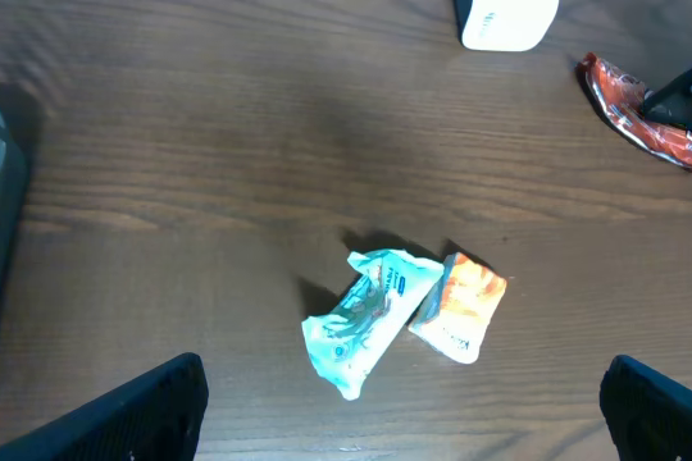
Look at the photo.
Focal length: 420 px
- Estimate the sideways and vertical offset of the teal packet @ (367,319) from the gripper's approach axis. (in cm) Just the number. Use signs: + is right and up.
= (-2.5, -11.7)
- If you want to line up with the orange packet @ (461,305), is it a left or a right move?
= right
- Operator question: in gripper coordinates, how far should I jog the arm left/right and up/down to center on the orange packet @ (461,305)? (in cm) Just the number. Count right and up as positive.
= (4.6, -12.1)
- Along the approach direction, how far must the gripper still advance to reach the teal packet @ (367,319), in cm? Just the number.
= 17.1
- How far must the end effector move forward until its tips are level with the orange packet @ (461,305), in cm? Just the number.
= 19.3
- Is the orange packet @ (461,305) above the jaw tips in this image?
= yes
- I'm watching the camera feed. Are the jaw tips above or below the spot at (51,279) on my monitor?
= below
